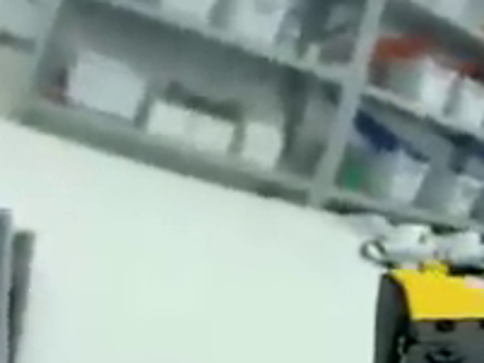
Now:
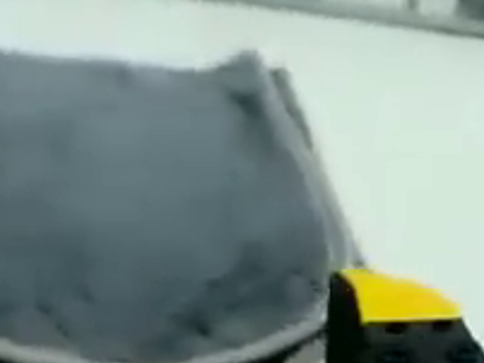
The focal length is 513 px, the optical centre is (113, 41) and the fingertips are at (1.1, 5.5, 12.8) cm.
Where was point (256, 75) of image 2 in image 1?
[2, 236]
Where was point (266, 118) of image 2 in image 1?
out of view
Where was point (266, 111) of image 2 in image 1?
out of view
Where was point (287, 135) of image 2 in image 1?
[1, 305]
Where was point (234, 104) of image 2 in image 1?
out of view
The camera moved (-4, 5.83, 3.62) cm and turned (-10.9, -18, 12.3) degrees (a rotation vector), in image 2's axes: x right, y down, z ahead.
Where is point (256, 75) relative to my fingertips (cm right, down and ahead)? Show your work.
Match in image 1: (2, 236)
Lens distortion: too large to triangulate
Estimated depth ≈ 37.2 cm
Right of the camera ≈ 10.7 cm
Down from the camera ≈ 2.6 cm
From the fingertips = (right, down, depth) − fingertips = (10.7, 2.6, 37.2) − (1.1, 5.5, 12.8) = (9.6, -2.9, 24.4) cm
Is that point where the fingertips would close? no
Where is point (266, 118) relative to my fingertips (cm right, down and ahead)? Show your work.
Match in image 1: out of view, so can't triangulate
Estimated depth ≈ 31.2 cm
Right of the camera ≈ 9.6 cm
Down from the camera ≈ 4.9 cm
From the fingertips = (right, down, depth) − fingertips = (9.6, 4.9, 31.2) − (1.1, 5.5, 12.8) = (8.5, -0.6, 18.4) cm
Is that point where the fingertips would close? no
